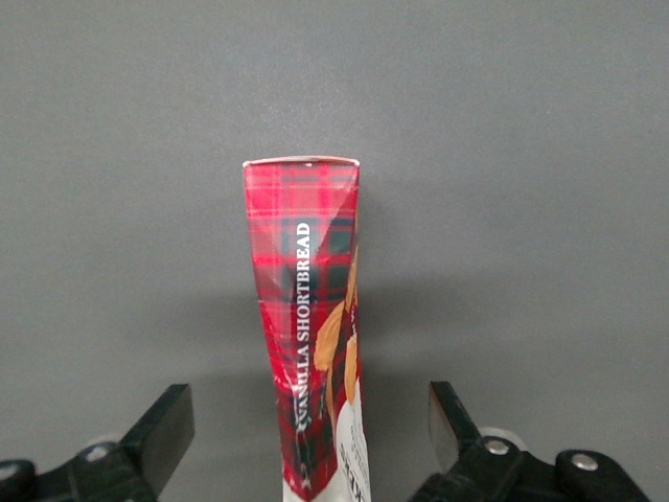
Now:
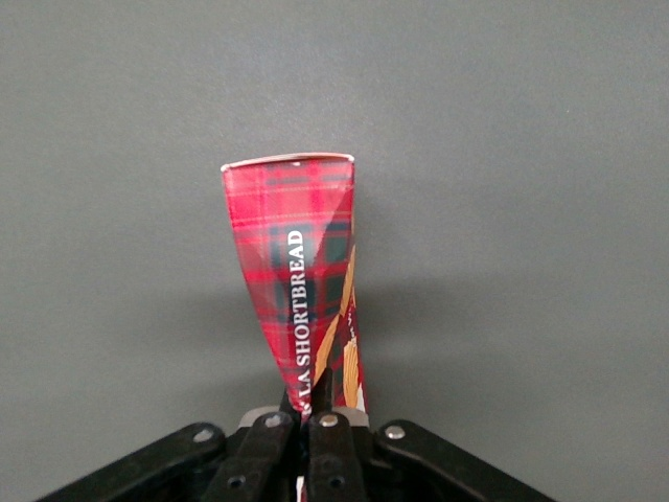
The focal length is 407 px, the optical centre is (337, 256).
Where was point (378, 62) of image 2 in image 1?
[367, 69]
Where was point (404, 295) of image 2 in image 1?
[395, 289]
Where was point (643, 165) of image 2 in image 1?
[621, 162]
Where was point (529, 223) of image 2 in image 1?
[513, 219]
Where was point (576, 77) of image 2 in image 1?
[555, 80]
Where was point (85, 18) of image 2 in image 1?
[89, 33]
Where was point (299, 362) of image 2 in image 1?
moved
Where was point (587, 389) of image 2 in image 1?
[572, 376]
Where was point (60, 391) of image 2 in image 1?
[72, 385]
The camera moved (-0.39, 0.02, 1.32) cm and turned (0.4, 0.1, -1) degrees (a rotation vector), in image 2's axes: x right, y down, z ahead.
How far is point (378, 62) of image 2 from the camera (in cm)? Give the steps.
Same point in image 1: (367, 69)
Lens distortion: small
Corrected for the turn = (367, 69) rotated by (-0.4, -0.1, 1) degrees = (369, 73)
Parallax in y = 73 - 62 = 11 px
Pixels from centre = 73 - 256 = -183 px
Depth = (focal length * move down - pixels from centre * move ahead) / parallax = (407 * 0.02 - (-183) * 1.32) / 11 = (8.14 - (-241.56)) / 11 = 249.7 / 11 = 22.7 cm
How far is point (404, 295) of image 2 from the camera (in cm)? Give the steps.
Same point in image 1: (395, 289)
Lens distortion: small
Corrected for the turn = (395, 289) rotated by (-0.4, -0.1, 1) degrees = (394, 293)
Parallax in x = 394 - 404 = -10 px
Pixels from centre = 394 - 337 = 57 px
Depth = (focal length * move right - pixels from centre * move ahead) / parallax = (407 * (-0.39) - 57 * 1.32) / (-10) = (-158.73 - 75.24) / (-10) = -233.97 / (-10) = 23.4 cm
